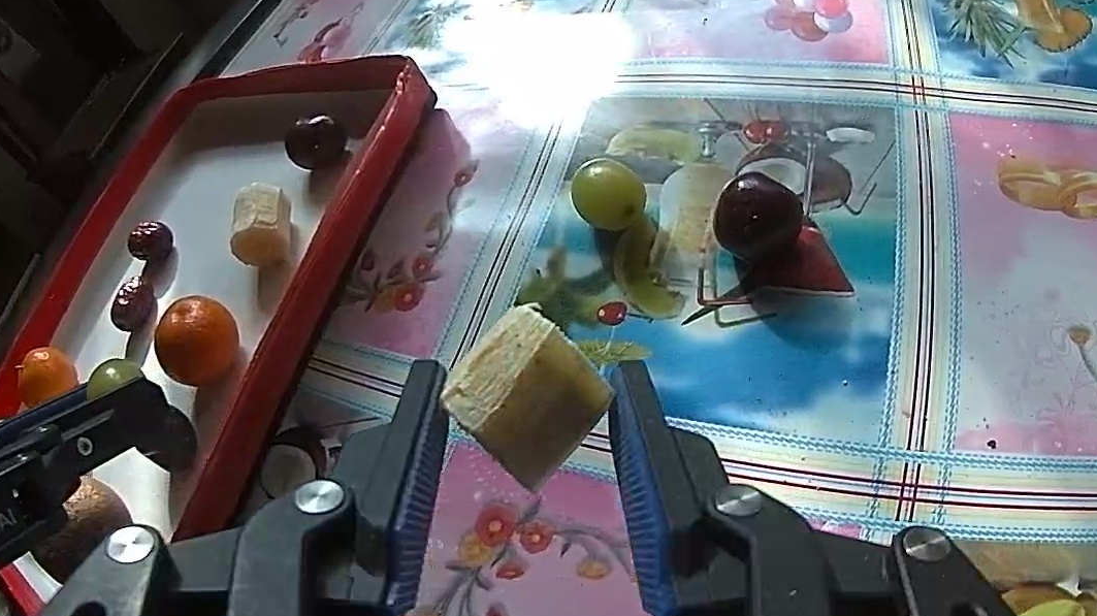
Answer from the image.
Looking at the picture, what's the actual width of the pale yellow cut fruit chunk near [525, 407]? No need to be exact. 3 centimeters
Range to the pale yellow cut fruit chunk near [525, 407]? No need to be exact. 11 centimeters
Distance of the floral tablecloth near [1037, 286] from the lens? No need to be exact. 15 centimeters
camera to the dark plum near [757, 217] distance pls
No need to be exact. 18 centimeters
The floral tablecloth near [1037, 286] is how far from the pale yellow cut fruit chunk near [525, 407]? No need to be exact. 16 centimeters
